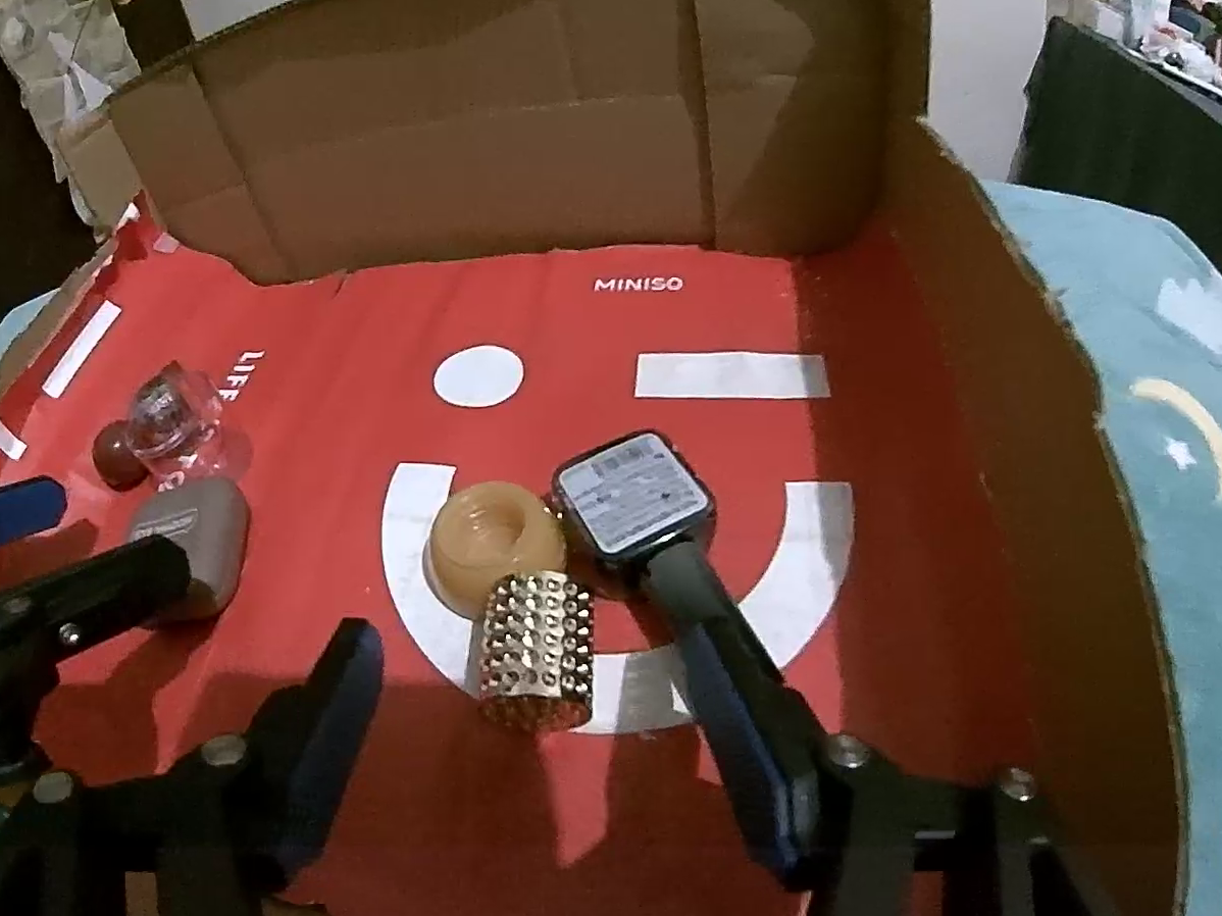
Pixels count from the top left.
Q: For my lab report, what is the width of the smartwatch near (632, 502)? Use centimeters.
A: approx. 3.4 cm
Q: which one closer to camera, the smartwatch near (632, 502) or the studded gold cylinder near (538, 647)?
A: the studded gold cylinder
